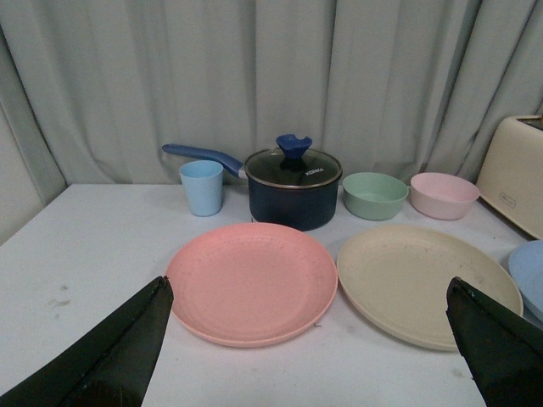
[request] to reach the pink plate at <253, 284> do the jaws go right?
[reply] nope
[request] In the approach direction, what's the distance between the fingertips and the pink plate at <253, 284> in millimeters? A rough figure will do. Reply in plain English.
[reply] Around 278 mm forward.
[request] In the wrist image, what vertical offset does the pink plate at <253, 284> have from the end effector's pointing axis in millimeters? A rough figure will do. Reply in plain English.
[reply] You need 258 mm down.
